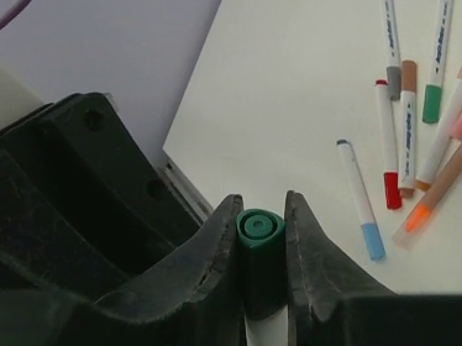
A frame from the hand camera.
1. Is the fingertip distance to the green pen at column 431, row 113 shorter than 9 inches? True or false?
false
